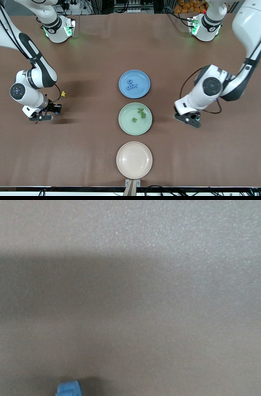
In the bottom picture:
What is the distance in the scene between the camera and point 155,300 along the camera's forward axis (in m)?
0.150

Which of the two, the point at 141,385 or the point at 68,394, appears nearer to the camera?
the point at 68,394

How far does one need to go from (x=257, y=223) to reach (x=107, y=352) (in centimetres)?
8.8

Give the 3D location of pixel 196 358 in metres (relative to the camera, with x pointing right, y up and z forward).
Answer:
(0.031, -0.029, 0.155)

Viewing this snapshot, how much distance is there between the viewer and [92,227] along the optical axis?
0.470ft

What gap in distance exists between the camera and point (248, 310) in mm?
153

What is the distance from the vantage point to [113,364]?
6.03 inches

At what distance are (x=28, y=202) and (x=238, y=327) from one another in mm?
111

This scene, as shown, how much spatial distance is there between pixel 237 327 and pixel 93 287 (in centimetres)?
6.8

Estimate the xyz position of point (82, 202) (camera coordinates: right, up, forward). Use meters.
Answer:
(-0.021, 0.042, 0.142)

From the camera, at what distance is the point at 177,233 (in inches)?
5.74

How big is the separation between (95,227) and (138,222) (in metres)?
0.019

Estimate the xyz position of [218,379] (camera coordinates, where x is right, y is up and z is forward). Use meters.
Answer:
(0.041, -0.039, 0.157)

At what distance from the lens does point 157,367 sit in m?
0.154

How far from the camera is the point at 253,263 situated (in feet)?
0.491

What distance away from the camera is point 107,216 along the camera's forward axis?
0.469 feet

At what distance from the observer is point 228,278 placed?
150 millimetres

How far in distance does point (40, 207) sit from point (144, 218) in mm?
47
